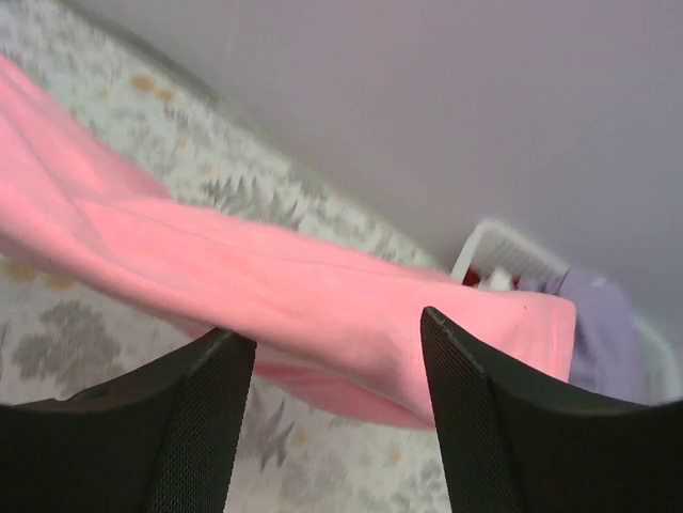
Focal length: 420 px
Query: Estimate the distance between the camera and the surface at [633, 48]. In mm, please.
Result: 423 millimeters
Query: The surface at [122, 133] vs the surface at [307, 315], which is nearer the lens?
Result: the surface at [307, 315]
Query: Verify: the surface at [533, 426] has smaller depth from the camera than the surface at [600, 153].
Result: yes
